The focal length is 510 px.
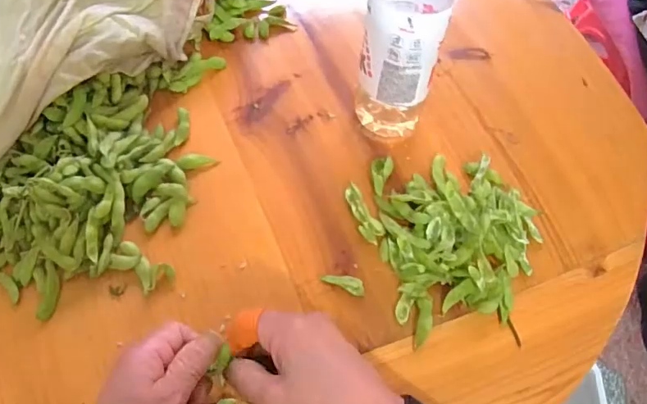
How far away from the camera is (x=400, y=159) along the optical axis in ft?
1.50

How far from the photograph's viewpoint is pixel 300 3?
0.55 m

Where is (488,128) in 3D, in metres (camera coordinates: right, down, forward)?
(0.165, -0.078, 0.483)

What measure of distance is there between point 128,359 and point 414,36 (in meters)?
0.30

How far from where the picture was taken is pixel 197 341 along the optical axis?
12.36 inches

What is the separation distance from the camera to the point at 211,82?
49.0cm

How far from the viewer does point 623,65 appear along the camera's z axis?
1.05 metres

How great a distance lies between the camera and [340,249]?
41.3 centimetres

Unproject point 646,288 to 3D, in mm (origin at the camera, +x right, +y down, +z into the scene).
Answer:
(919, 179, 1189)

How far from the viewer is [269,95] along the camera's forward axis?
482 mm

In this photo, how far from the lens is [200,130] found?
1.518ft

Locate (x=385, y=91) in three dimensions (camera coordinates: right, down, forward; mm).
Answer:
(53, -92, 411)

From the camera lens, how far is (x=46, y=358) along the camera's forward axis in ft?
1.14
